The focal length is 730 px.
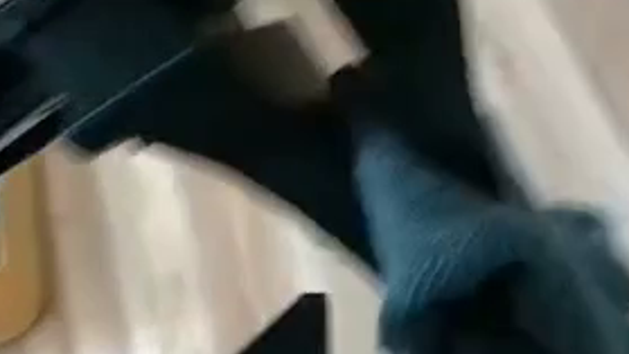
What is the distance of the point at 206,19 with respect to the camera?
11.7cm

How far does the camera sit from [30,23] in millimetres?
114

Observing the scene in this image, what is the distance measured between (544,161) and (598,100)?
0.042 metres

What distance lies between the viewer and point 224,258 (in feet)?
1.486

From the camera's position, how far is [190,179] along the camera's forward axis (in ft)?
1.585

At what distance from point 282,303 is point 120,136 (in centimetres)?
32.2

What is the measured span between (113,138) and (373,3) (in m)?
0.045

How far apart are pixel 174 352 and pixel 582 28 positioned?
0.303m

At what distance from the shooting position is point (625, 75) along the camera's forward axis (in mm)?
378

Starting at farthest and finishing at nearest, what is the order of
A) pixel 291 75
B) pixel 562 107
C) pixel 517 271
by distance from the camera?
pixel 562 107
pixel 291 75
pixel 517 271

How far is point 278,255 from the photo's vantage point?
43.6 centimetres

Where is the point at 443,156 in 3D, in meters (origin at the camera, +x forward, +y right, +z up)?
(0.117, 0.020, 0.003)

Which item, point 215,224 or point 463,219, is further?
point 215,224

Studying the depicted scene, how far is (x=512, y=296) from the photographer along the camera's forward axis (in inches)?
4.06

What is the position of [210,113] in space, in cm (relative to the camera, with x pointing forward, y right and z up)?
(11.5, -1.6, 1.0)

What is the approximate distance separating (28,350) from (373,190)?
0.451 meters

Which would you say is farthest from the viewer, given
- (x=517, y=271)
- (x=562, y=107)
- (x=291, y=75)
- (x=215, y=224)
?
(x=215, y=224)

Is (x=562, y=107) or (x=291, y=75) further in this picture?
(x=562, y=107)

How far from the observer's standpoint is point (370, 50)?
114 millimetres

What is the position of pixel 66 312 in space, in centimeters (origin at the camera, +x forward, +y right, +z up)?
(49.6, -17.0, -9.3)

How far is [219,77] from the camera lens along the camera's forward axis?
0.112m

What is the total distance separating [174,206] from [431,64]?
387 millimetres
